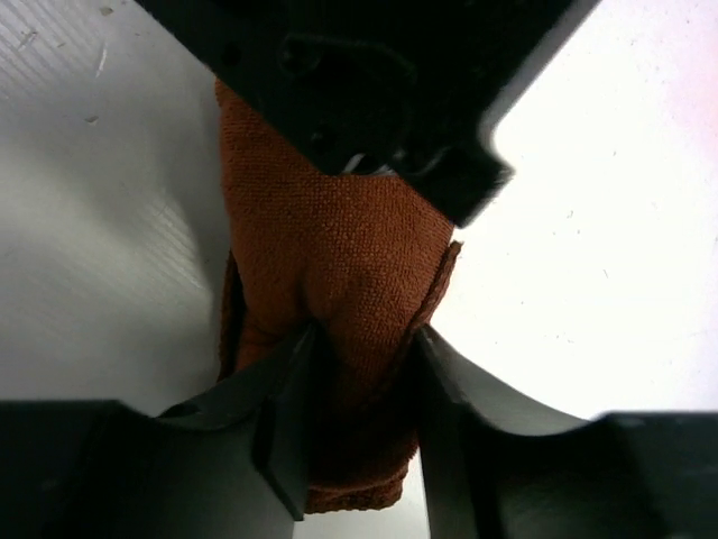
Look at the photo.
**Question:** lateral delta fingertips to the brown towel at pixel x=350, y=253
**Answer:** 4 mm left

**Question:** What depth would a depth sensor at the camera report for the brown towel?
A: 250 mm B: 125 mm
**Answer:** B

